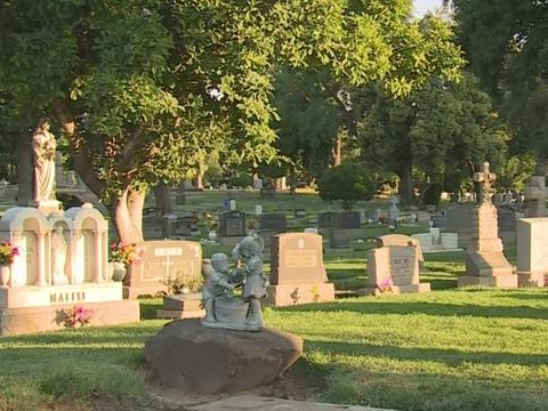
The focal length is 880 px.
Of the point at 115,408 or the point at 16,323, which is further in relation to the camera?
the point at 16,323

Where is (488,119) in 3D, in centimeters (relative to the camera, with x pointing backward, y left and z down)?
(-5200, -1272, -512)

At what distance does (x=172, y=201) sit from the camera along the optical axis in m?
60.3

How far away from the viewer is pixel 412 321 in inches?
466

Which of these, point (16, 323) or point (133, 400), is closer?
point (133, 400)

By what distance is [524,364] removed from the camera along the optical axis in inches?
345

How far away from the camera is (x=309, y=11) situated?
51.4ft

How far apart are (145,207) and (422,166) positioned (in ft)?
54.8

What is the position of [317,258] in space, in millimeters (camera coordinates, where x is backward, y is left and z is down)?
(-16808, -838, 1012)

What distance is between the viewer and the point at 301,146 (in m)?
63.0

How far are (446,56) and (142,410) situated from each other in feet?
43.7

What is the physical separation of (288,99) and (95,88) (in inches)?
1897

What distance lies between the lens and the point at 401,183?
56.9 meters

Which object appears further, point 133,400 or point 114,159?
point 114,159

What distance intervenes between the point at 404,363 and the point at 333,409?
1.58m

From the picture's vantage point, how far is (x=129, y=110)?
47.1 feet

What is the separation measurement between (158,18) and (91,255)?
395cm

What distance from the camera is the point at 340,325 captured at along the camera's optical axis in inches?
456

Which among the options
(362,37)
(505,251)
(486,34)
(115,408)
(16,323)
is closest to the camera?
(115,408)

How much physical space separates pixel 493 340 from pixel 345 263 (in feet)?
43.5

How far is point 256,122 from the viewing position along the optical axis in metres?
16.4

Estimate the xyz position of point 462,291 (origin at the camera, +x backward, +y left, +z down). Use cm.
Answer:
(-1628, -351, 160)

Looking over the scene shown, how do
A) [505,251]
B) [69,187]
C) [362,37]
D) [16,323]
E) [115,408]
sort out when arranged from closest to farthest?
[115,408], [16,323], [362,37], [505,251], [69,187]
